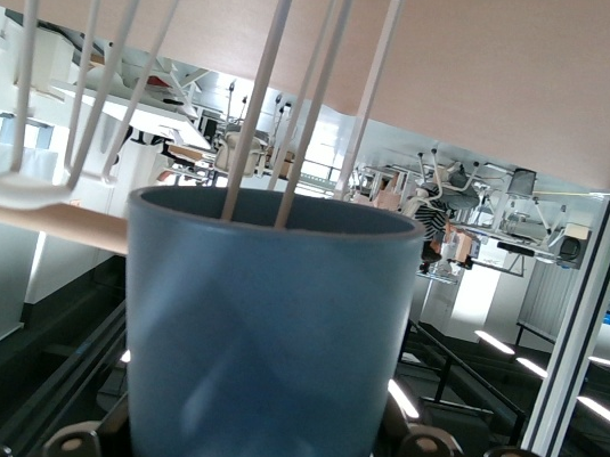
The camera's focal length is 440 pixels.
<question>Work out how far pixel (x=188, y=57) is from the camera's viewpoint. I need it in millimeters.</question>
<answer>539 mm.</answer>
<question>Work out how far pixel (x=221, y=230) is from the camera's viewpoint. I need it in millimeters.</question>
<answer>90 mm.</answer>
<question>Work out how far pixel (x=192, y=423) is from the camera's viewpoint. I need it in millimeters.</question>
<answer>101 mm.</answer>
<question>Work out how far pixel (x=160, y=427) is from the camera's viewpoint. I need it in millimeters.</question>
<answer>106 mm.</answer>
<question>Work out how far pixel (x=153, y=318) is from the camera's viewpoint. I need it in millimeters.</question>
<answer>102 mm.</answer>
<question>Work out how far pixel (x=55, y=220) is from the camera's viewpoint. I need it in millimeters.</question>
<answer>163 mm.</answer>
